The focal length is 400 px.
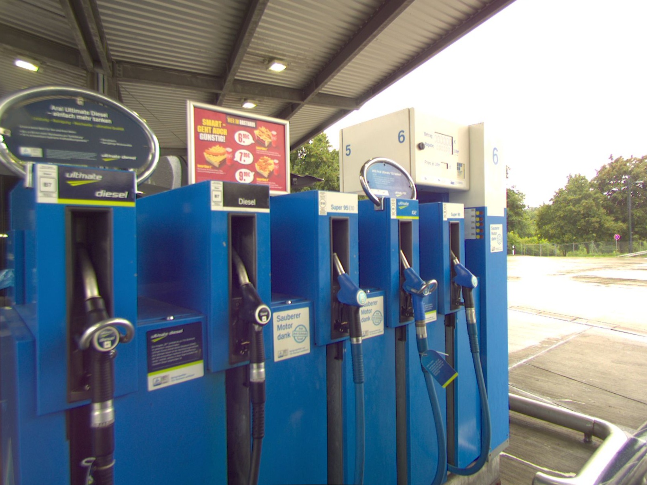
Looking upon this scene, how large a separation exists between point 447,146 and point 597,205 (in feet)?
185

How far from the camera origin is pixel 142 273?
2250 millimetres

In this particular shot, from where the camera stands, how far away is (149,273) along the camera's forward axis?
2.29 metres

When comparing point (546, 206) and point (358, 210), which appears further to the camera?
point (546, 206)

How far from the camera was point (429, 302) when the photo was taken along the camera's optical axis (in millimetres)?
9633

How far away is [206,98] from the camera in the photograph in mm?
1436

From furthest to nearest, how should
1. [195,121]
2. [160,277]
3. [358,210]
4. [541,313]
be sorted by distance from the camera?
1. [541,313]
2. [160,277]
3. [358,210]
4. [195,121]

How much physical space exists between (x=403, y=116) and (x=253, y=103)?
2.43 ft

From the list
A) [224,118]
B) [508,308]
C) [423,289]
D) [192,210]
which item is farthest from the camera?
[423,289]

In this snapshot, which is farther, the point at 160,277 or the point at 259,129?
the point at 160,277

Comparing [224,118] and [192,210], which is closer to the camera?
[224,118]

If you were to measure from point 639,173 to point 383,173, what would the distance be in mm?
60108

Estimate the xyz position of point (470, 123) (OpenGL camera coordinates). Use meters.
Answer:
(0.76, 0.59, -2.08)

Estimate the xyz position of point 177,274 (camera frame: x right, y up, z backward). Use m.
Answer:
(-0.87, -0.18, -2.40)

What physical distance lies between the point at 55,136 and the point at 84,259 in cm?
1522

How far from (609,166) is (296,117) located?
63.4 metres

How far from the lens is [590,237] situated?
161 feet

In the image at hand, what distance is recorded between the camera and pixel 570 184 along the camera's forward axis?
5190 cm

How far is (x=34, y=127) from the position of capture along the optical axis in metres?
13.3

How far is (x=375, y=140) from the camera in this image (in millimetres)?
2043

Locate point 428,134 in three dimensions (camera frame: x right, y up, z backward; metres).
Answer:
(0.46, 0.45, -1.76)

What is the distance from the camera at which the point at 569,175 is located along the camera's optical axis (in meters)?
53.8

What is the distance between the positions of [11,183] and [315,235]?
1.48 metres
